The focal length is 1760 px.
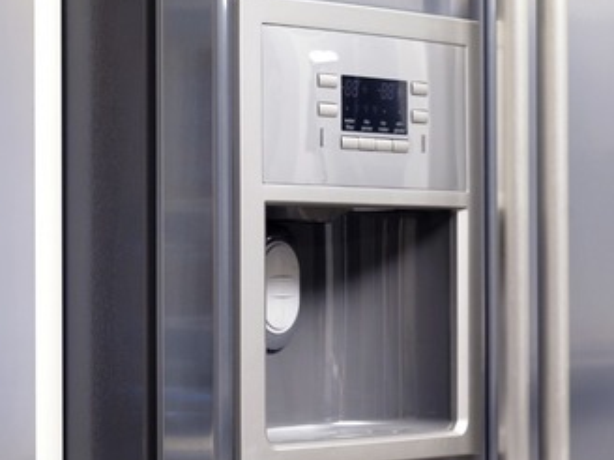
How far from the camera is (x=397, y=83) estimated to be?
1.67 meters

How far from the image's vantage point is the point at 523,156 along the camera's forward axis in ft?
5.61

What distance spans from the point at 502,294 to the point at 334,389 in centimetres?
19

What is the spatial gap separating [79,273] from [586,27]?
56 cm

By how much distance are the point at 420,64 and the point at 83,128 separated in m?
0.33

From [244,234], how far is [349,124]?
165 millimetres

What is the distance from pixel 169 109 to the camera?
5.28ft

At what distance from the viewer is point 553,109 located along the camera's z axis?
1731 millimetres

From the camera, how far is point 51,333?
1.72 metres

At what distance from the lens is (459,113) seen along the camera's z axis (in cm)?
172

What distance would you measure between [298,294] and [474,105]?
255 millimetres

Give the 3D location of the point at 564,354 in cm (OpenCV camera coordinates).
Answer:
(25, 12, 172)

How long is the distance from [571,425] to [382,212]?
288 millimetres

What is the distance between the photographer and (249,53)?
1561mm

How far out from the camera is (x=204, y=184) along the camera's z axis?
1566mm

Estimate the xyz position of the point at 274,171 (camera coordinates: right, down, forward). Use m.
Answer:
(-0.03, -0.05, 1.58)

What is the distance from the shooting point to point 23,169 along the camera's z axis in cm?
171

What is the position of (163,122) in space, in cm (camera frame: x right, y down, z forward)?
(-13, -10, 161)
